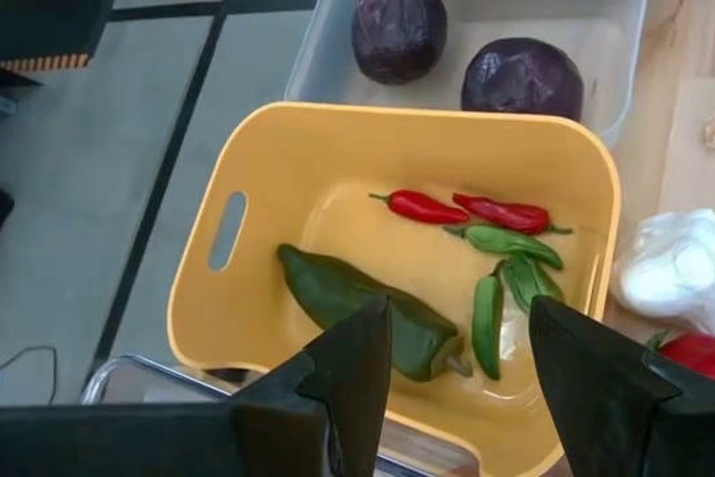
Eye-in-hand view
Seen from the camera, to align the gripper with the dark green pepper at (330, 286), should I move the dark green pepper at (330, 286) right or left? right
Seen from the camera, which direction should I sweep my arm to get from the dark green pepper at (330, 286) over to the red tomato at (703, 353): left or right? right
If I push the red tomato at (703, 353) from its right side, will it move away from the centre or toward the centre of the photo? toward the centre
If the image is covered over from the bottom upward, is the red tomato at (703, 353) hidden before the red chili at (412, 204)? yes
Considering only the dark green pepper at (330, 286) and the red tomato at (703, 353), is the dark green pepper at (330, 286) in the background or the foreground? the background
